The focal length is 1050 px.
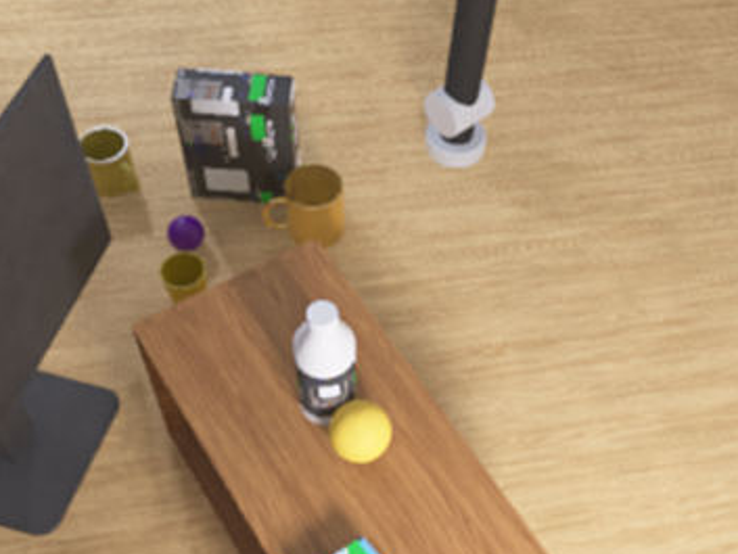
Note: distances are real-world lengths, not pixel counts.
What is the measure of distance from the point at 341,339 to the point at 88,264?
54.4cm

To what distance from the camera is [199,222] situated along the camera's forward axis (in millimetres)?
1641

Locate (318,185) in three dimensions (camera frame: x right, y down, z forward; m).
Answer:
(-0.077, -0.145, 1.671)

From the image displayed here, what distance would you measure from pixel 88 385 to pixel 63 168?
0.334 m

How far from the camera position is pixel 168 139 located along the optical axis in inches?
70.75

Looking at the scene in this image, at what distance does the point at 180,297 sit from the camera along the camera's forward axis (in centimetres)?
154.6

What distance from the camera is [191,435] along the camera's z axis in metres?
1.474

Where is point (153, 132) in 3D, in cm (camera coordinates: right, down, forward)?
(-35.5, -24.1, 180.5)

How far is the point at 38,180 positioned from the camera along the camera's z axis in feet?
4.257

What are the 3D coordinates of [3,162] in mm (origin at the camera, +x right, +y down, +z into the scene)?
(-399, -127, 1212)

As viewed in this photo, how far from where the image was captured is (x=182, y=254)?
1.558 meters

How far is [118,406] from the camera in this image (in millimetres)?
1503

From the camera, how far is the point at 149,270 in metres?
1.644

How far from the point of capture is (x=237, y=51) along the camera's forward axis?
6.294 feet
